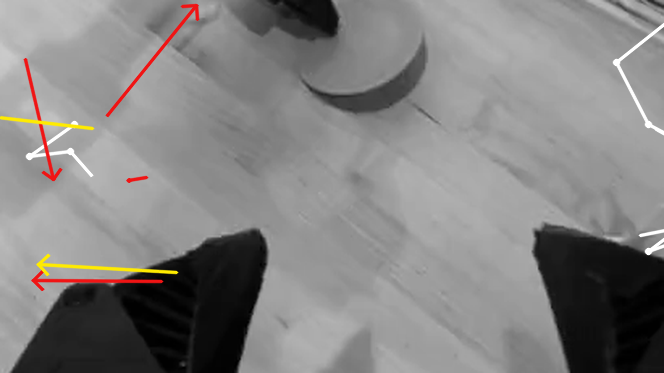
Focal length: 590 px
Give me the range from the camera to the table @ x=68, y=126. 530 millimeters or so.
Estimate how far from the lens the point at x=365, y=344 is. It's roughly 455 millimeters from the lens.
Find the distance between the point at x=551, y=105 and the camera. 503 millimeters from the camera.
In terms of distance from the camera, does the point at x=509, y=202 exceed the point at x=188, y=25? No.
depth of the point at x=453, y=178 490 millimeters from the camera.
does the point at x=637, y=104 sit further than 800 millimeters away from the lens No.
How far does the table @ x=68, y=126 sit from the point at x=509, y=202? My estimate is 378 millimeters.
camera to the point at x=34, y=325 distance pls Approximately 481 millimeters.
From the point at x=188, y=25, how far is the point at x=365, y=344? About 325 millimeters, straight-line.
